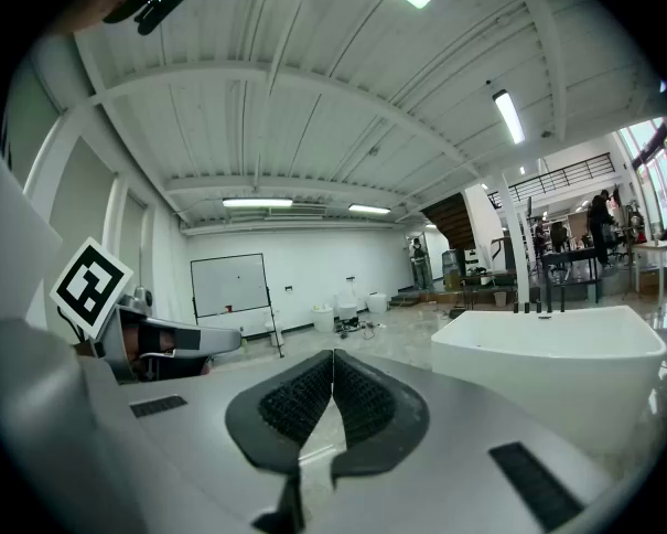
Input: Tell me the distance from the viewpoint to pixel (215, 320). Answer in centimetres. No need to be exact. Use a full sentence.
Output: The camera is separated from pixel (215, 320) by 302 cm.
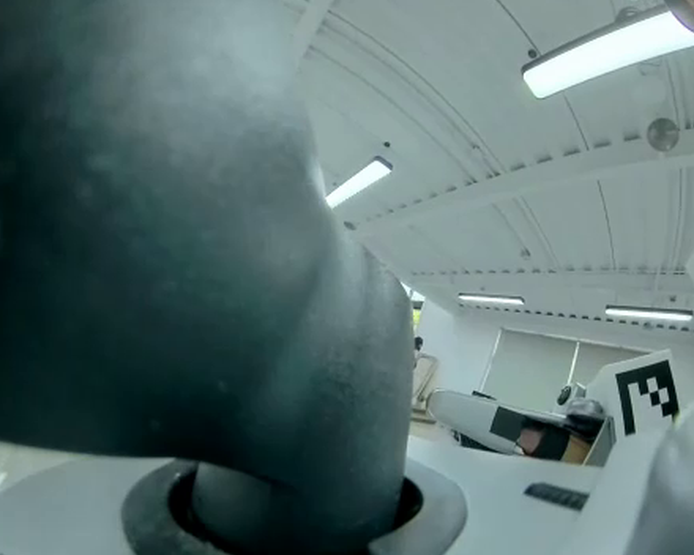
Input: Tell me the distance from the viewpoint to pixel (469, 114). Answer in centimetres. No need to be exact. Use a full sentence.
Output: The camera is separated from pixel (469, 114) by 165 cm.
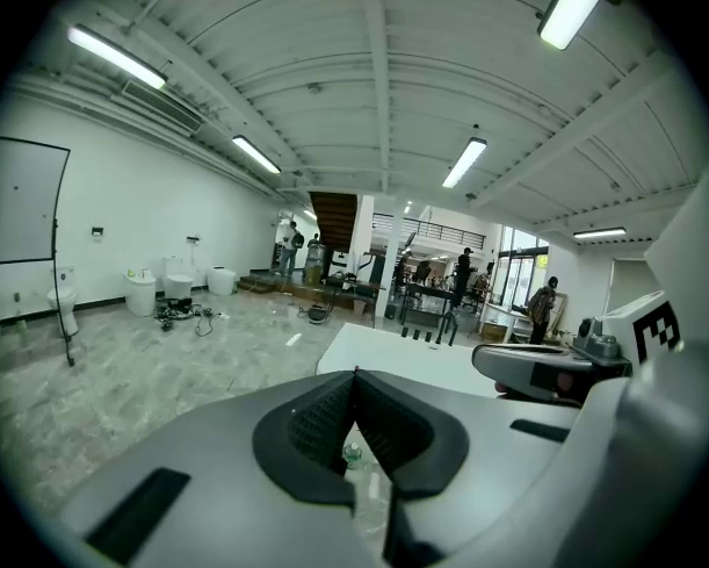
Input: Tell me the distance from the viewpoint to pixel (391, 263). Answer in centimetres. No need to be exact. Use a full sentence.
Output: The camera is separated from pixel (391, 263) by 390 cm.
